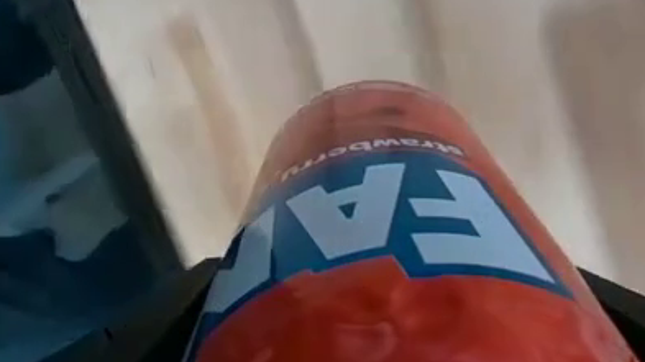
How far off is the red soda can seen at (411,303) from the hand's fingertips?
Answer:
5.2 centimetres
